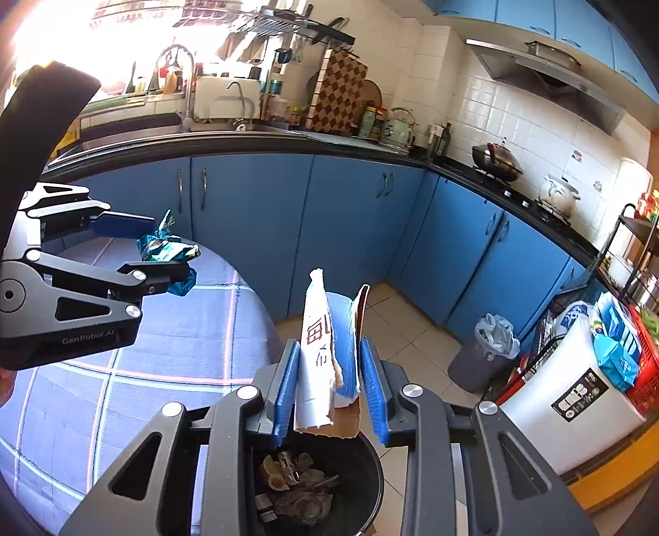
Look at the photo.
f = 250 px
[request] For the point at (451, 102) and the point at (503, 124), which is farther from the camera?
[reply] I'd go with the point at (451, 102).
[request] Which sits closer to the camera, the point at (413, 309) or the point at (463, 271), in this frame?
[reply] Pretty sure it's the point at (463, 271).
[request] Guess how far the point at (401, 422) is from the lens.
[reply] About 0.066 metres from the camera.
[request] Between the point at (365, 167) and the point at (396, 362), which is nearer the lens?
[reply] The nearer one is the point at (365, 167).
